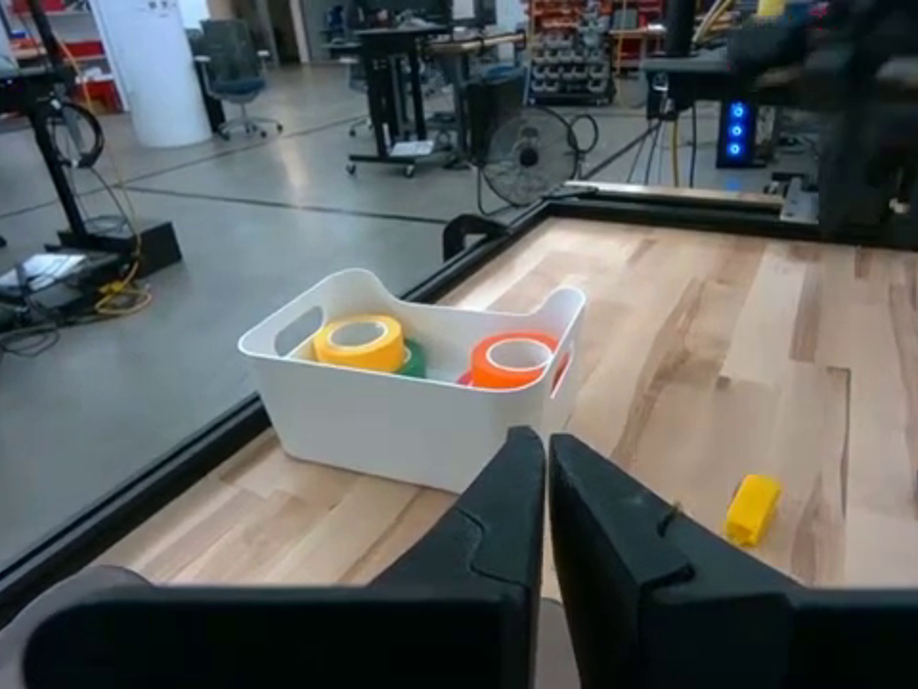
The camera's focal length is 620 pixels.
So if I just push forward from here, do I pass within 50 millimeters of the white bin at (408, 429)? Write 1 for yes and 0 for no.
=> 0
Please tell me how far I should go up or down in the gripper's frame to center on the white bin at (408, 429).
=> 106 millimeters down
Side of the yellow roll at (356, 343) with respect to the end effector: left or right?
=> Left
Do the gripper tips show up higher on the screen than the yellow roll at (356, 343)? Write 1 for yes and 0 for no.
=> 0
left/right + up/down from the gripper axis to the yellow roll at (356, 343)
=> 105 millimeters left, 92 millimeters down
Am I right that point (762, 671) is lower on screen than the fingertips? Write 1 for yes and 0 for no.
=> 1
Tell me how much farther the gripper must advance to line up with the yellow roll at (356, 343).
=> About 323 millimeters
